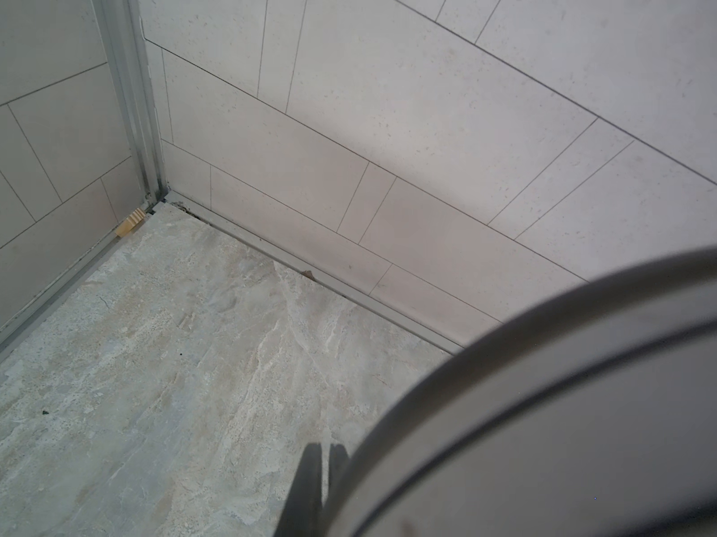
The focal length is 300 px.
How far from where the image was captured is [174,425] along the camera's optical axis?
30.8 centimetres

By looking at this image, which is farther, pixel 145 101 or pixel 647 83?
pixel 145 101

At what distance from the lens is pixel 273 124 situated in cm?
36.8

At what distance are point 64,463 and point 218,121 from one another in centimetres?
39.7

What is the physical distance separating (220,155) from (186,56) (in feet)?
0.367

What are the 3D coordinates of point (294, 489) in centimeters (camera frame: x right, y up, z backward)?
(-1.5, -5.0, -6.8)

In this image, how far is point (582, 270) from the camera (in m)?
0.396

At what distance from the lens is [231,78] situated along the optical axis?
1.122 ft

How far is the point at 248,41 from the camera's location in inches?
12.34

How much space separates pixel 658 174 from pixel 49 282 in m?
0.692

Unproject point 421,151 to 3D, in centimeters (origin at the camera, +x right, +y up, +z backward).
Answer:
(6.6, 11.9, -34.6)

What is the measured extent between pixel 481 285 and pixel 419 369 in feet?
0.487

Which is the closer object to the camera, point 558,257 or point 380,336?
point 558,257

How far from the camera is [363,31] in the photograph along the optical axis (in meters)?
0.286

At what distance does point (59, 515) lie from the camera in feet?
0.772

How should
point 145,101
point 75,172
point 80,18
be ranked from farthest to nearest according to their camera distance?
point 145,101
point 75,172
point 80,18

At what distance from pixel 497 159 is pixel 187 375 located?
41.4 cm

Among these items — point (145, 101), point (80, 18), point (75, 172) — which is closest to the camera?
point (80, 18)

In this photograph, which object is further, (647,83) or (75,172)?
(75,172)

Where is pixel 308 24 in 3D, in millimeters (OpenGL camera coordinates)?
(-49, 214, -291)

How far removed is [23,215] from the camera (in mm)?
301

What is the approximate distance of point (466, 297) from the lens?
479 millimetres

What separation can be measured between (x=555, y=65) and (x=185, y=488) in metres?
0.498
